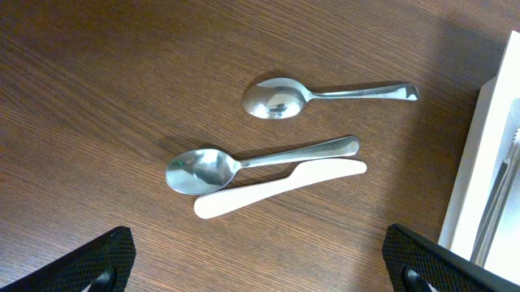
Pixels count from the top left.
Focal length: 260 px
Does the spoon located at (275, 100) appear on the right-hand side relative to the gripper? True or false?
True
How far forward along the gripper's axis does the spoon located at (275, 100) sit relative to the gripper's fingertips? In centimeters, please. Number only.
18.8
